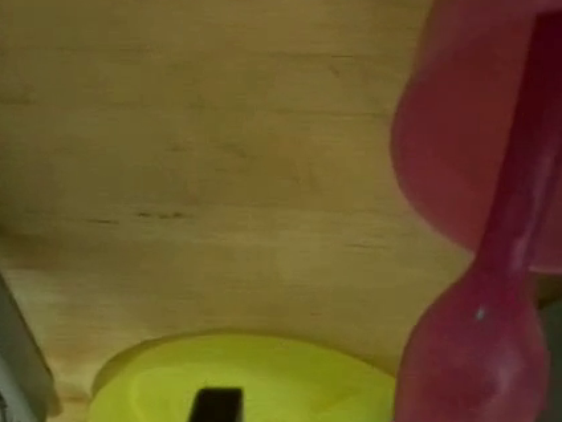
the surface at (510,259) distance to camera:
205 mm.
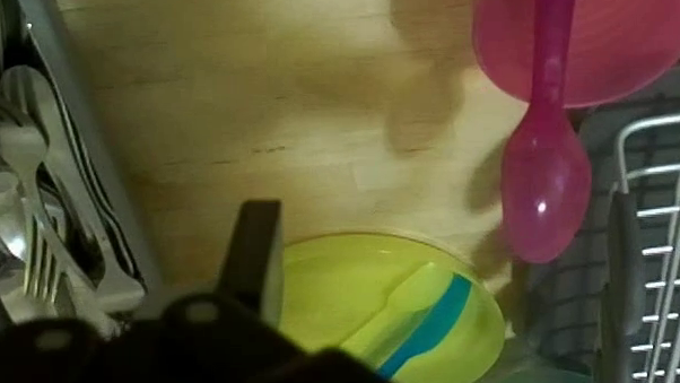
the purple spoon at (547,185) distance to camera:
273 mm.
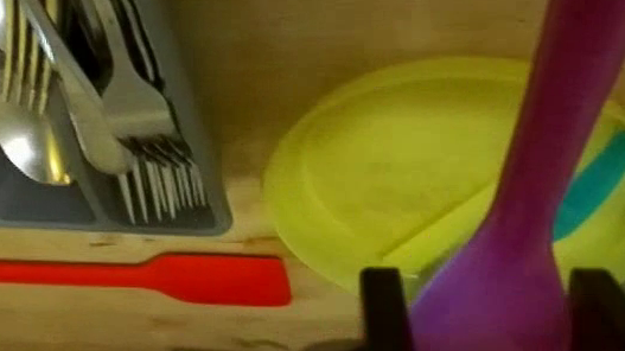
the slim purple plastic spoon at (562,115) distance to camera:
140 mm.
